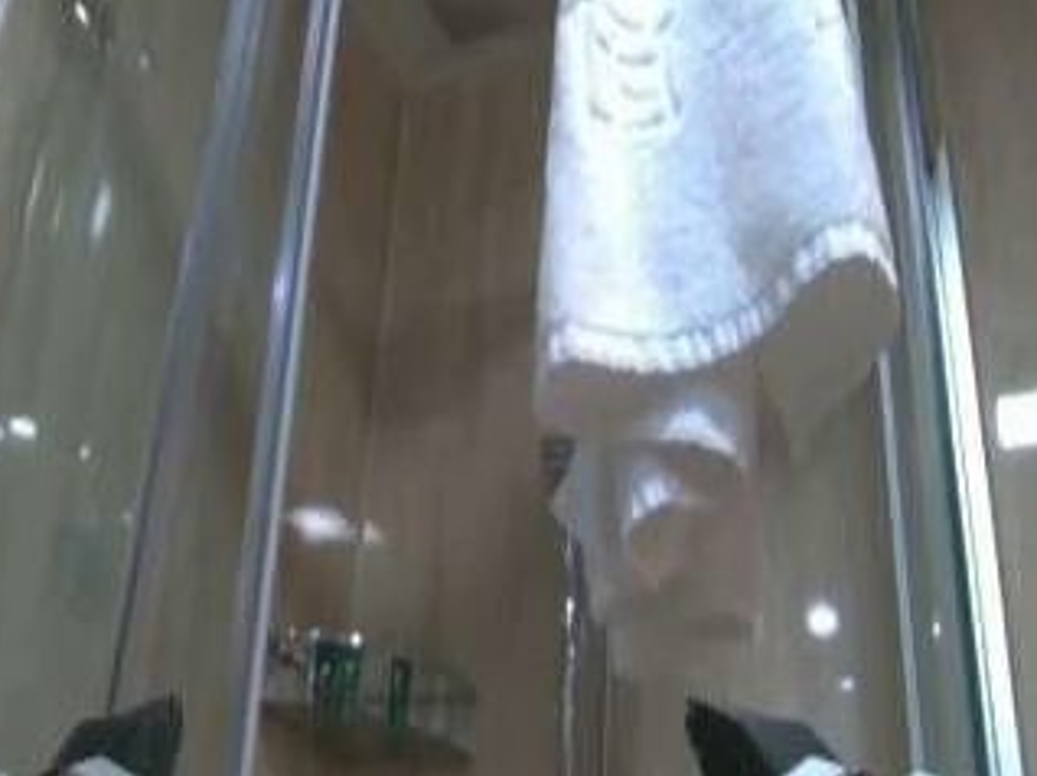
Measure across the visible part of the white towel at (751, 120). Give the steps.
True span ≈ 18.0 cm
Edges: (552, 120), (862, 120)
Apparent span = 862 - 552 = 310 px
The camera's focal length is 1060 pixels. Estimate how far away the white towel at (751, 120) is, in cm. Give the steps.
Distance from the camera = focal length × true span / apparent span = 1060 × 18.0 / 310 = 61.5 cm
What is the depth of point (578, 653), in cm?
138.0
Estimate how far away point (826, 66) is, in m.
0.572
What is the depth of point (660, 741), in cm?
130.5
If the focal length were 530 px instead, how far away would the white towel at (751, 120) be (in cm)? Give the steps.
Distance from the camera = focal length × true span / apparent span = 530 × 18.0 / 310 = 30.8 cm
